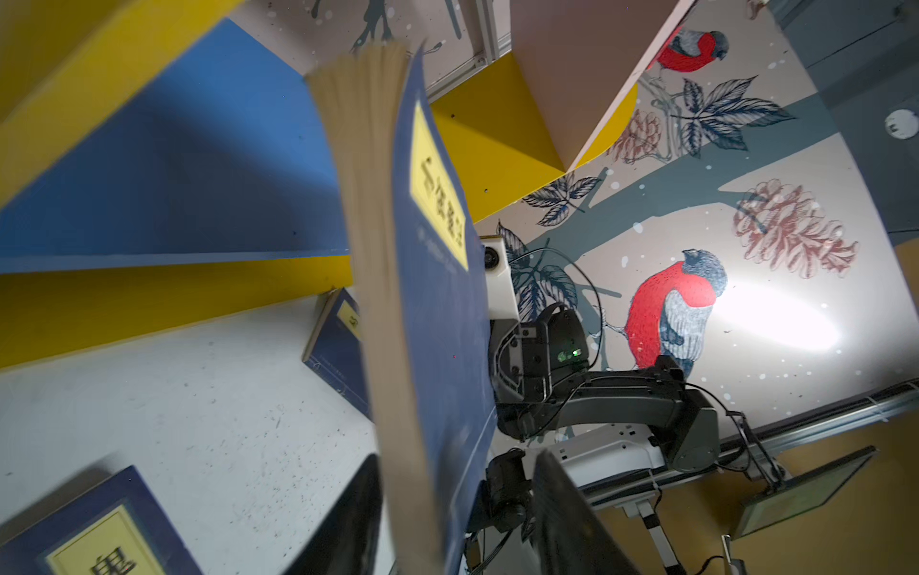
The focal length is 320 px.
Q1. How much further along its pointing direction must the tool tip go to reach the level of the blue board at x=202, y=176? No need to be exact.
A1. Around 12 cm

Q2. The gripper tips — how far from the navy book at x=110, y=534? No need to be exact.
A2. Around 23 cm

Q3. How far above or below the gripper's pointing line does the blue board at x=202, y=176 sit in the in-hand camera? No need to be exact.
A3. 6 cm up

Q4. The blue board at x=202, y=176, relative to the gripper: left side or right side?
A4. Left

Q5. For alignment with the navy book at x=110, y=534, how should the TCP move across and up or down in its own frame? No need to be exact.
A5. 19 cm left, then 11 cm down

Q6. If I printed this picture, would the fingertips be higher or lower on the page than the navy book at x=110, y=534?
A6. Higher

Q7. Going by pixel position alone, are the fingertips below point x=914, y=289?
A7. Yes

